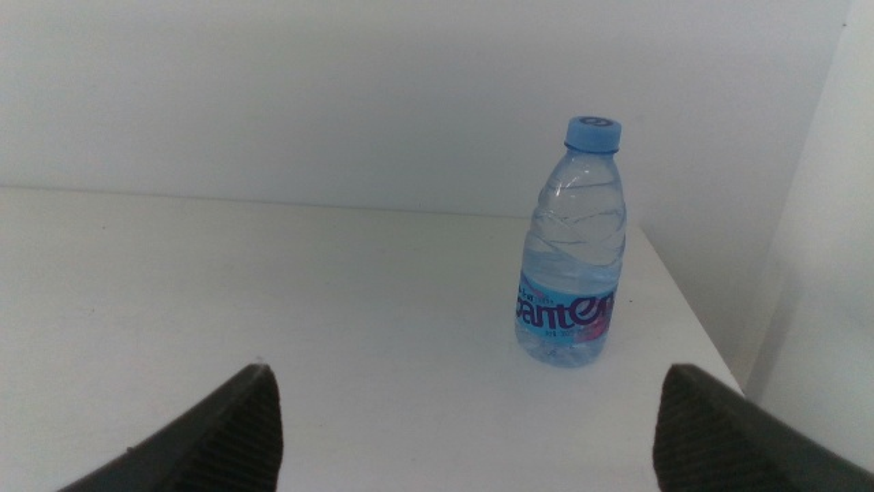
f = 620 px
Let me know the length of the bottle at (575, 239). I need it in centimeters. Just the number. 16.1
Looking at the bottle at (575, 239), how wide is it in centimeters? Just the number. 5.9
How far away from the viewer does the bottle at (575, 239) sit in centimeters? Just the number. 37.1
